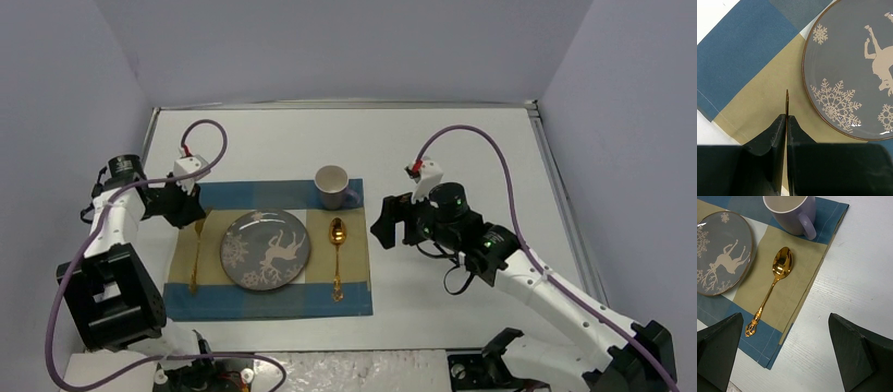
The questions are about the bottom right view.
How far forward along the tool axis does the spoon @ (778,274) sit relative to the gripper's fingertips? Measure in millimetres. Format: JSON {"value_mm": 163}
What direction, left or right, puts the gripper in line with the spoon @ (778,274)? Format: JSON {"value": "left"}
